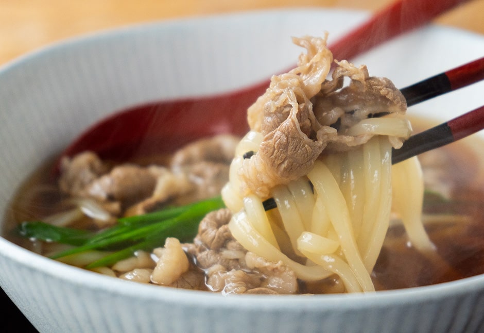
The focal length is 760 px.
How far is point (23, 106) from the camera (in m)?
0.29
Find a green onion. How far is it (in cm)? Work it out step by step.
Pixel: (127, 232)
Edges: (22, 235), (223, 205)
Span in the image = sqrt((223 - 22)^2 + (235 - 205)^2) = 203 px
Physical span: about 6.7 cm
Distance from the camera = focal length * physical span / span in the image = 760 * 6.7 / 203 = 25.1 cm
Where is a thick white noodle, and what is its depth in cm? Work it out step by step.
Pixel: (381, 207)
Edges: (370, 271), (387, 140)
Span in the image = sqrt((387 - 370)^2 + (271 - 140)^2) = 132 px
Physical span: about 3.7 cm
Distance from the camera = focal length * physical span / span in the image = 760 * 3.7 / 132 = 21.3 cm
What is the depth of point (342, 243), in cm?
21.1
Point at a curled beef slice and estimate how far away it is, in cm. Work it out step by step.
Pixel: (311, 117)
Edges: (238, 176), (366, 72)
Span in the image = sqrt((366 - 238)^2 + (176 - 72)^2) = 165 px
Physical span: about 4.5 cm
Distance from the camera = focal length * physical span / span in the image = 760 * 4.5 / 165 = 20.7 cm
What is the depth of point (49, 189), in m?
0.29
